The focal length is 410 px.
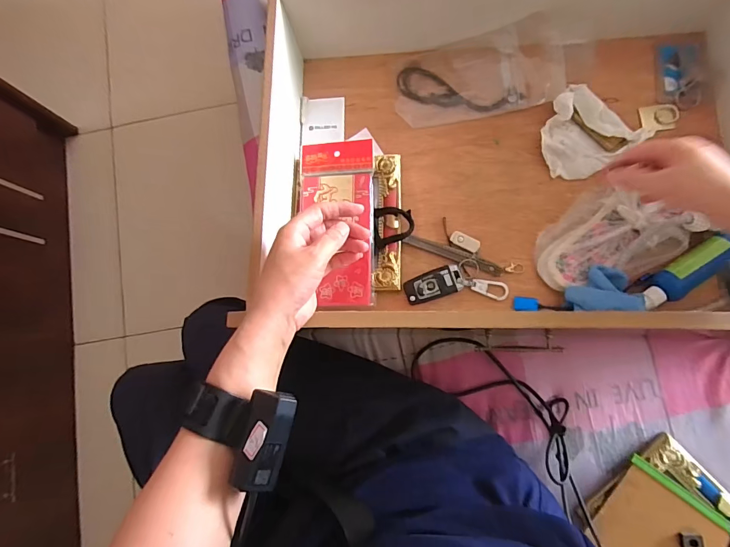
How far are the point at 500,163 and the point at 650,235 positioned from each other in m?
0.193

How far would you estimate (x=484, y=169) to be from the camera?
53.6 centimetres

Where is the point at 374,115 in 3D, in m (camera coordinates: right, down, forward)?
(0.013, -0.220, 0.569)

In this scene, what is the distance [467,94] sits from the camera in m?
0.555

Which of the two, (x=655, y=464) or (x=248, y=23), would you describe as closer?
(x=655, y=464)

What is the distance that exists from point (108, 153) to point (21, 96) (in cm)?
22.5

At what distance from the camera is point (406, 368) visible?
538 mm

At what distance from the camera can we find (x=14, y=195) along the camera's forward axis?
991 millimetres

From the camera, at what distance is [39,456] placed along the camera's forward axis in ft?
2.697

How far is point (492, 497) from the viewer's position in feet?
1.177

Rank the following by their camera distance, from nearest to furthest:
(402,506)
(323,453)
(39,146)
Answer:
1. (402,506)
2. (323,453)
3. (39,146)

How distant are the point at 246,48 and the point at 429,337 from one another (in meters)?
0.511

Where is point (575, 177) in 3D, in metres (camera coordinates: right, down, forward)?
(0.266, -0.122, 0.516)

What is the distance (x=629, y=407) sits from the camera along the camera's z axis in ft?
1.626

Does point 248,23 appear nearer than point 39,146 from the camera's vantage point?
Yes

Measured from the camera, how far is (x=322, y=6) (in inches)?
20.70

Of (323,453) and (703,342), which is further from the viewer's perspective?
(703,342)

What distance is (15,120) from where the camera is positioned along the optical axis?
1.020 m

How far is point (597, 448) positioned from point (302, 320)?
0.398 m

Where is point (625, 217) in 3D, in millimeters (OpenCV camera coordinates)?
(306, -66, 479)

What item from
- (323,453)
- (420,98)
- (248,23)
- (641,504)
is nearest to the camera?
(323,453)

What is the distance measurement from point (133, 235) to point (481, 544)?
1069 mm

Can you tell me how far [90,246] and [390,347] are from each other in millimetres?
905
